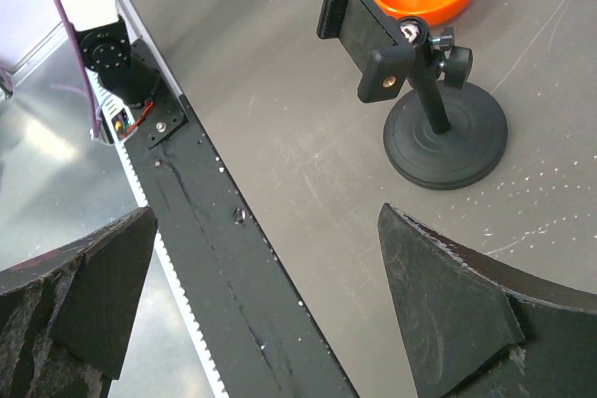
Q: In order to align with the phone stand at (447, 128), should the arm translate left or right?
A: Right.
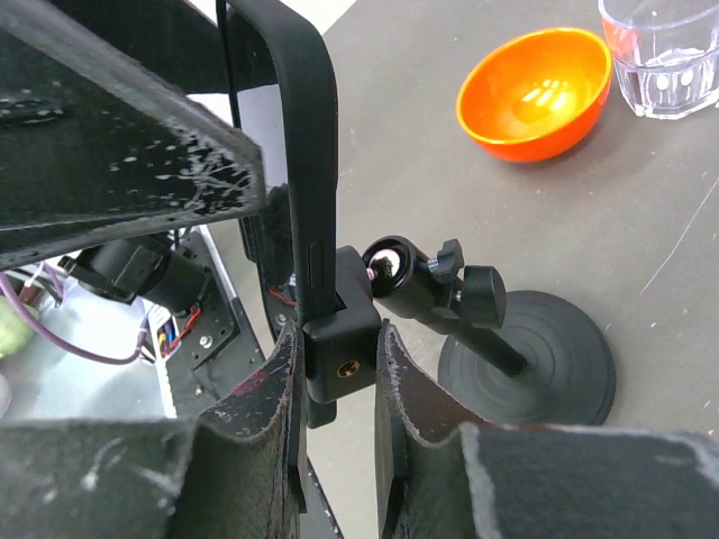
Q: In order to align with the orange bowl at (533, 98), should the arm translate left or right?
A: Right.
